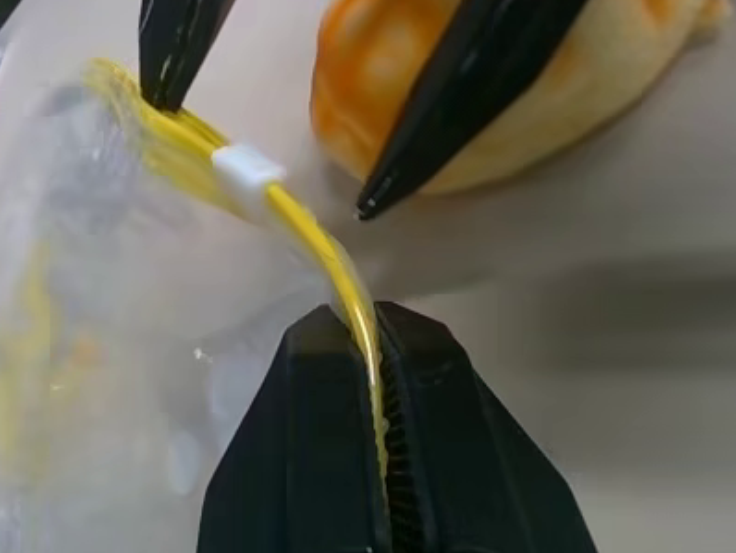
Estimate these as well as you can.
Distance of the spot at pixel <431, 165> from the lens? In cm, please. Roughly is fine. 13cm
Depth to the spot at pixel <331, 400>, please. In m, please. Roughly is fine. 0.07m
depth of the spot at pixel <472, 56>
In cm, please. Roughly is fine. 12cm
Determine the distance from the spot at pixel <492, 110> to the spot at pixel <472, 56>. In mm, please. 10mm
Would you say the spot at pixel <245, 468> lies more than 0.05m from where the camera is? Yes
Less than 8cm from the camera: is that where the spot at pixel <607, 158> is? No
